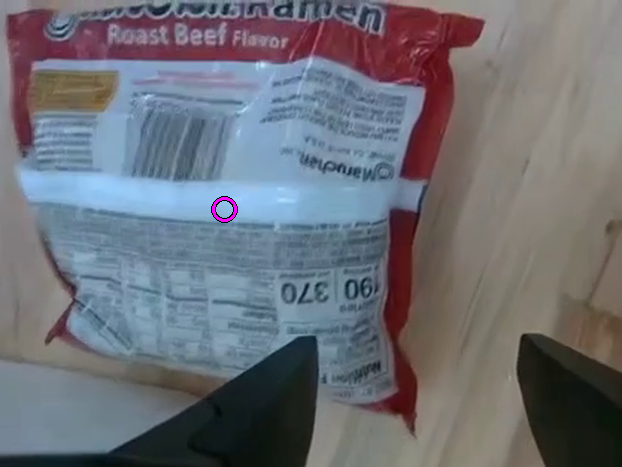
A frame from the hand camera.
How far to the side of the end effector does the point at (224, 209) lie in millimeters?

left: 50

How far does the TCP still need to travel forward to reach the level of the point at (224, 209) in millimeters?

24

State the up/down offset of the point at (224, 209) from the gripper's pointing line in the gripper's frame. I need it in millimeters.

up: 29

